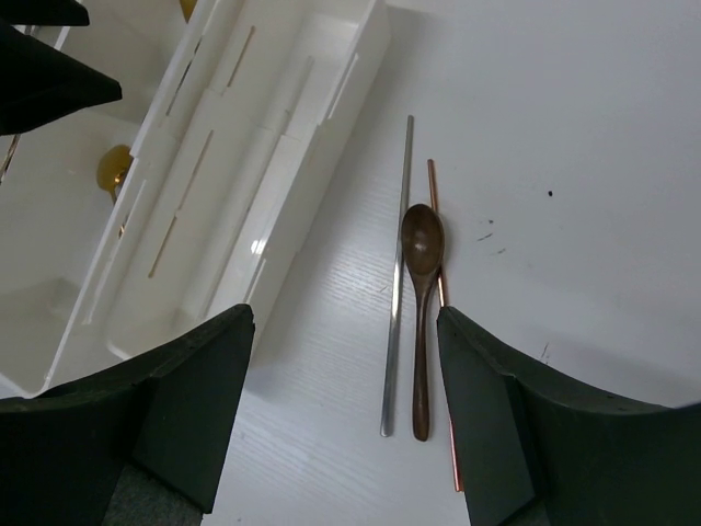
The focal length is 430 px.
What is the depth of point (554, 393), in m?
0.07
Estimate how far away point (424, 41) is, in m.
0.33
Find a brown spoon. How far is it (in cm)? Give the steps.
Location: (422, 227)
Edge pixels: (423, 204), (423, 441)
Span in pixels = 441 - 204 = 237 px
Real span ~ 16.1 cm
Depth = focal length * real span / span in pixels = 430 * 16.1 / 237 = 29.2 cm
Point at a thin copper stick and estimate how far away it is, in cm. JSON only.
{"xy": [432, 164], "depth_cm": 31.5}
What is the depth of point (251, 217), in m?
0.35
